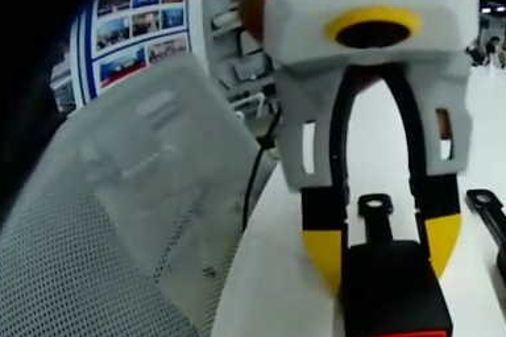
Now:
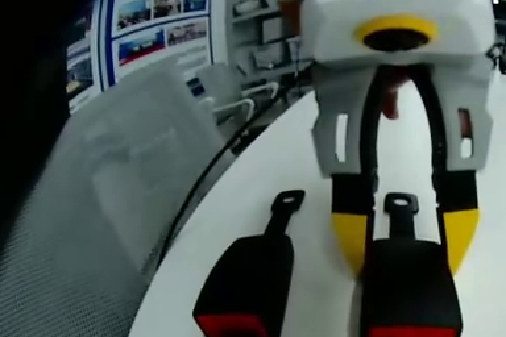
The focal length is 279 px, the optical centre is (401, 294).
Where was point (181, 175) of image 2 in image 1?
[221, 181]
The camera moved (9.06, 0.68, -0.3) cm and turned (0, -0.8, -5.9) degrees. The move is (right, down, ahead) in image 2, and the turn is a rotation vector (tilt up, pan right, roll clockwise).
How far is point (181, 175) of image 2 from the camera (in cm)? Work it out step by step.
Match in image 1: (221, 181)
Lens distortion: too large to triangulate
Estimated depth ≈ 22.3 cm
